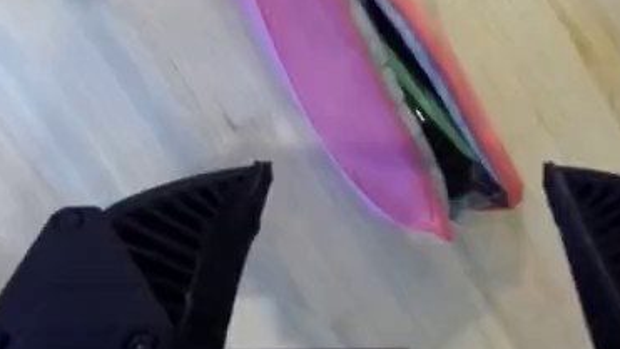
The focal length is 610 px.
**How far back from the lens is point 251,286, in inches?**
In camera coordinates, point 251,286 has a depth of 15.1 in.

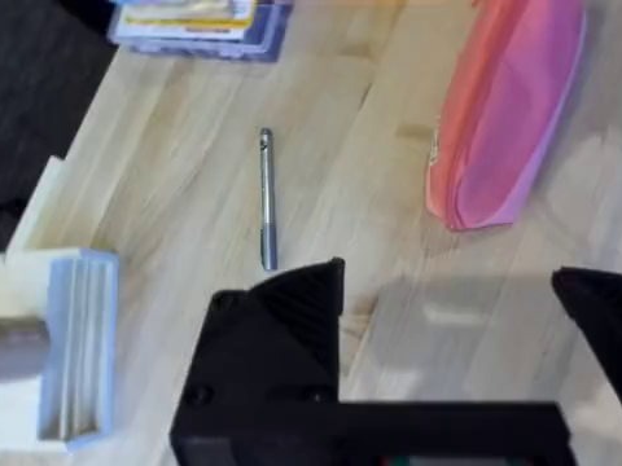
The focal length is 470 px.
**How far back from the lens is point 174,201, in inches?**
In camera coordinates, point 174,201 has a depth of 20.1 in.

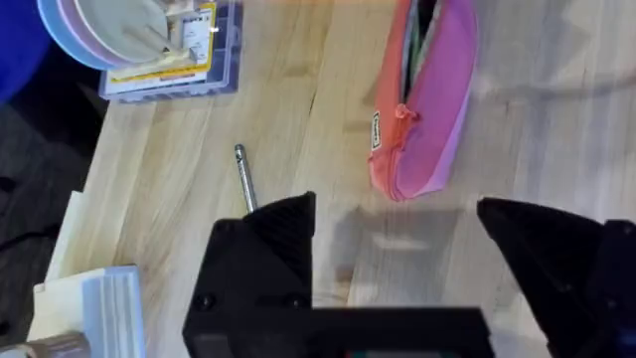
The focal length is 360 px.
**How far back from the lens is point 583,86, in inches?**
In camera coordinates, point 583,86 has a depth of 14.0 in.

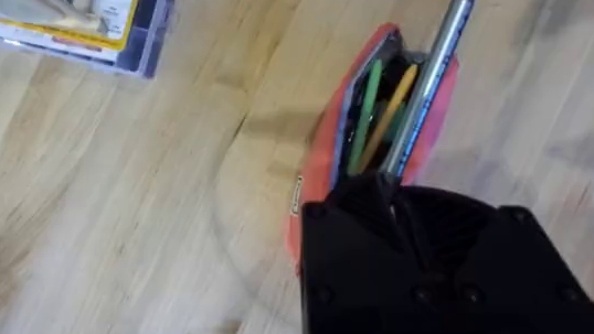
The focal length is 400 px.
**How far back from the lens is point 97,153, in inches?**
In camera coordinates, point 97,153 has a depth of 16.7 in.

